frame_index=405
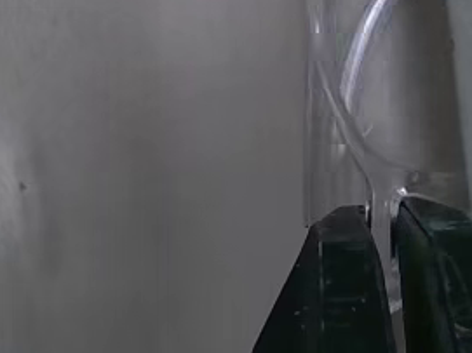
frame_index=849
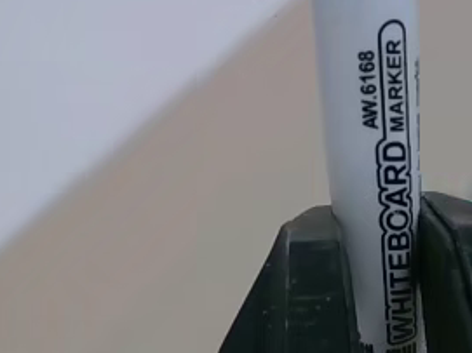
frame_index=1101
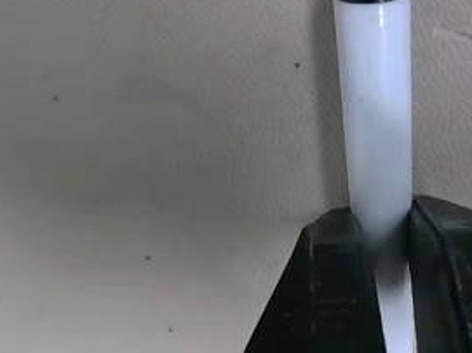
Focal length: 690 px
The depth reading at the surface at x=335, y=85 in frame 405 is 12.2 centimetres.
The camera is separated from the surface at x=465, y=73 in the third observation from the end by 9.6 centimetres.
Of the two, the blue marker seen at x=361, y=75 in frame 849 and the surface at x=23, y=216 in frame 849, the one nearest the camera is the blue marker seen at x=361, y=75 in frame 849.
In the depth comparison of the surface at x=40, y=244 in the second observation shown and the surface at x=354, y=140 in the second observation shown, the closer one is the surface at x=354, y=140 in the second observation shown.
